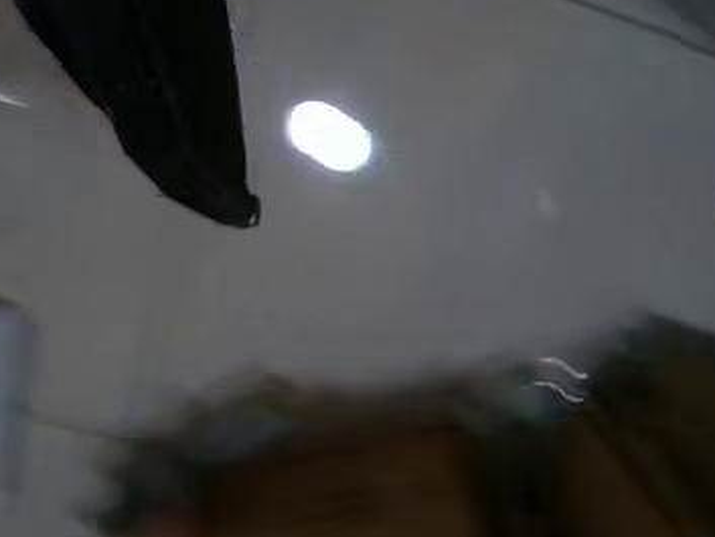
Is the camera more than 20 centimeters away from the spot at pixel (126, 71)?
no
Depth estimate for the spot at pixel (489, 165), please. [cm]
83.2
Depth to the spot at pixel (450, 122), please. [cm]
82.0
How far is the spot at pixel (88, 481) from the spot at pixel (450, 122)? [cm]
59.1
